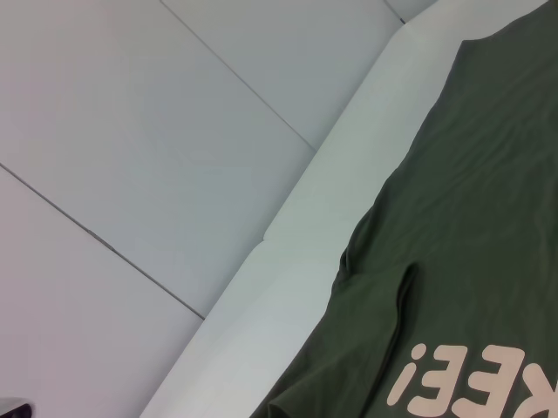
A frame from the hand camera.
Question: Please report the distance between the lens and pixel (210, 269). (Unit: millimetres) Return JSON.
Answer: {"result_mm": 893}

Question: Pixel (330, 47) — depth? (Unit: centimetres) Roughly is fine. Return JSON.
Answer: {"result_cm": 106}

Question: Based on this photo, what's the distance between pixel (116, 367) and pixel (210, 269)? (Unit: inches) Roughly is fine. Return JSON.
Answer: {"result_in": 8}

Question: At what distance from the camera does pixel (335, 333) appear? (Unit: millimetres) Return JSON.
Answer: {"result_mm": 489}

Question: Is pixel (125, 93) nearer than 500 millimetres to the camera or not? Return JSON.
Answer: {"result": false}

